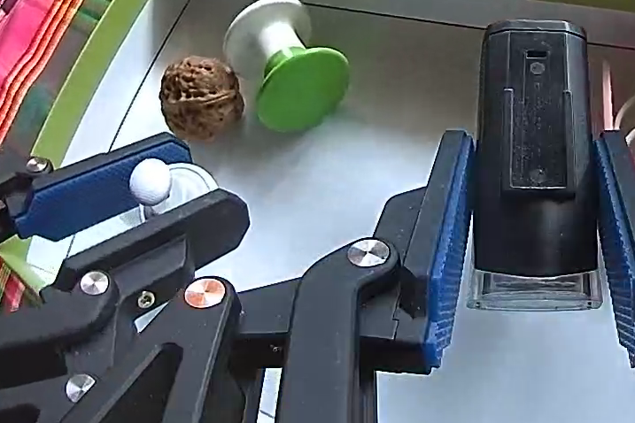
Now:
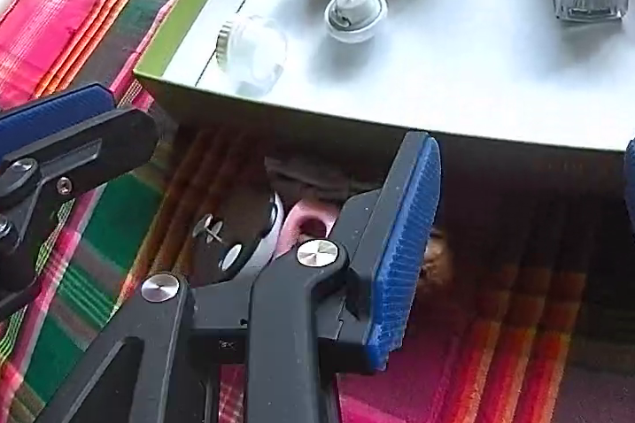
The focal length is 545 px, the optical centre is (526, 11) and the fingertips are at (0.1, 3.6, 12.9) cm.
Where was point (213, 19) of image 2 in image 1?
[89, 146]
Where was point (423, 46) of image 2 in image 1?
[277, 270]
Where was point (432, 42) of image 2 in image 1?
[289, 266]
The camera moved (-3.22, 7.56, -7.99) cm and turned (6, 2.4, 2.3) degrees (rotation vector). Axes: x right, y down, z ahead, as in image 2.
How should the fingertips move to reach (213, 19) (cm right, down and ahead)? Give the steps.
In image 1: (89, 146)
Lens distortion: too large to triangulate
Depth ≈ 21.4 cm
Right of the camera ≈ -13.9 cm
Down from the camera ≈ 0.4 cm
From the fingertips = (right, down, depth) - fingertips = (-13.9, 0.4, 21.4) - (0.1, 3.6, 12.9) = (-14.0, -3.2, 8.5) cm
Between the fingers? no
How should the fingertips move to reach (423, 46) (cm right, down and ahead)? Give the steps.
In image 1: (277, 270)
Lens distortion: too large to triangulate
Depth ≈ 21.1 cm
Right of the camera = (x - centre x) × depth / focal length = (423 - 526) × 21.1 / 545 = -4.0 cm
Down from the camera = (y - centre y) × depth / focal length = (46 - 11) × 21.1 / 545 = 1.4 cm
From the fingertips = (right, down, depth) - fingertips = (-4.0, 1.4, 21.1) - (0.1, 3.6, 12.9) = (-4.1, -2.2, 8.2) cm
Between the fingers? no
